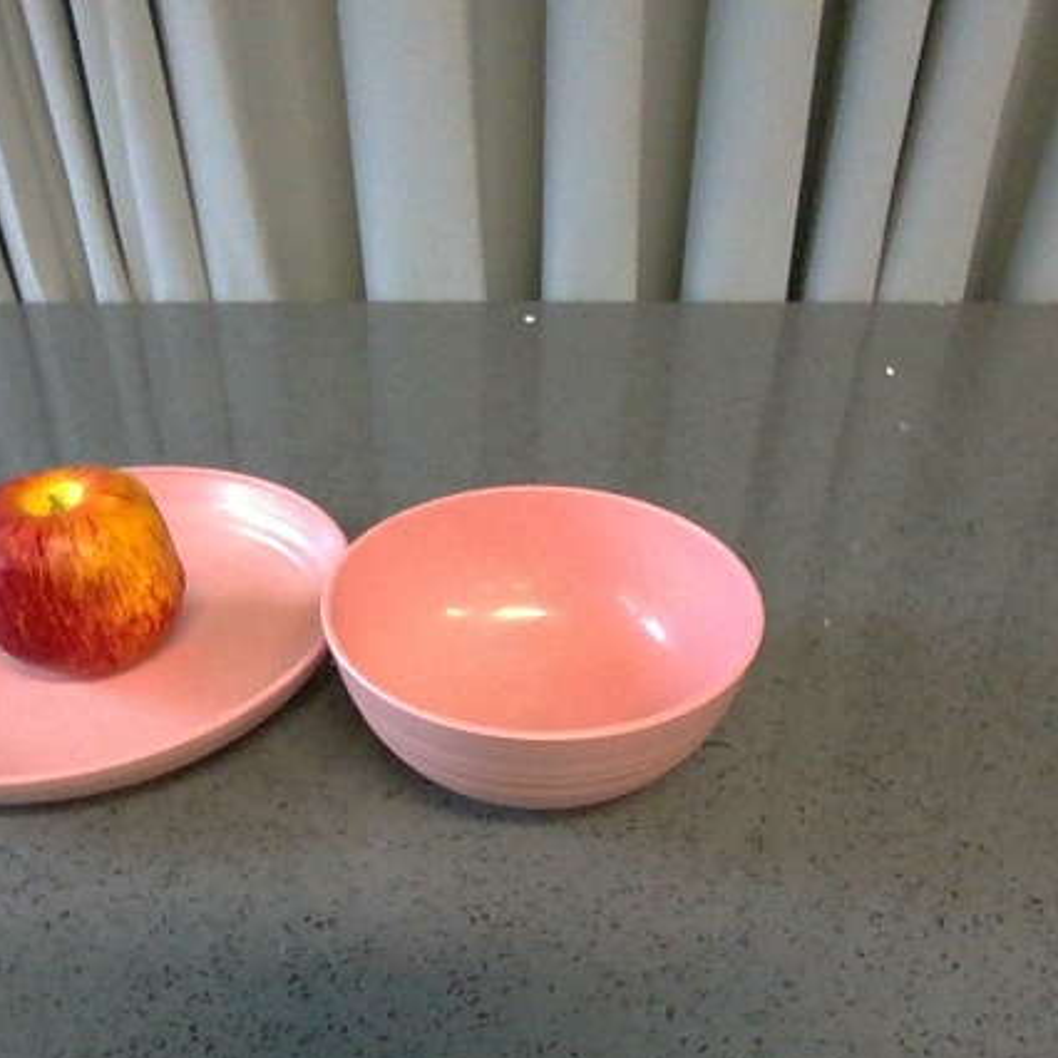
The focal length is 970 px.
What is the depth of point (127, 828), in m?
0.295
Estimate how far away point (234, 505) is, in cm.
39.9
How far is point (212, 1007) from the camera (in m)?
0.246
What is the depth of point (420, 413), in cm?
55.0
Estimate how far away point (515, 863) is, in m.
0.285
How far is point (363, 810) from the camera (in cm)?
30.1
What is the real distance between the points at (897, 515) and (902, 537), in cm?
2.0
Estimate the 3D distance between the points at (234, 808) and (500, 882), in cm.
8.6
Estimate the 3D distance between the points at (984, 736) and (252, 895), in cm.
24.5
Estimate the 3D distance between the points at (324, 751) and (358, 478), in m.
0.192
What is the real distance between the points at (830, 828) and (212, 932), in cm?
18.4
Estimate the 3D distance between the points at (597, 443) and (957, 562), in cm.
18.5
